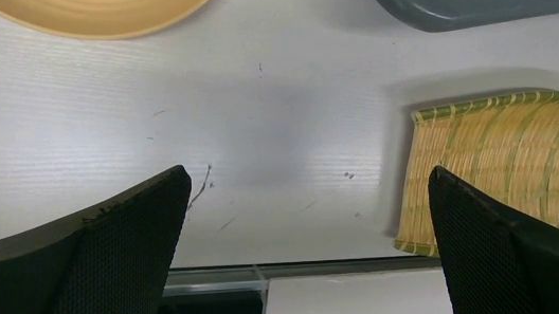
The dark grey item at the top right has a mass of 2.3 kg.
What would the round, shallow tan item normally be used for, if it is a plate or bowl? It would normally be used for holding or serving food.
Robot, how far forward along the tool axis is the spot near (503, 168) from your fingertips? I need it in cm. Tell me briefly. 14.1 centimeters forward.
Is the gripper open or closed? It is open.
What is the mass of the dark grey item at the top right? The dark grey item at the top right has a mass of 2.3 kg.
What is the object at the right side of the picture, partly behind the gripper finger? It is a woven, straw-coloured item with green stripes and a green edge, like a bamboo mat or basket.
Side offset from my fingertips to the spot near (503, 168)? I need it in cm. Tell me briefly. Probably 17.9 centimeters right.
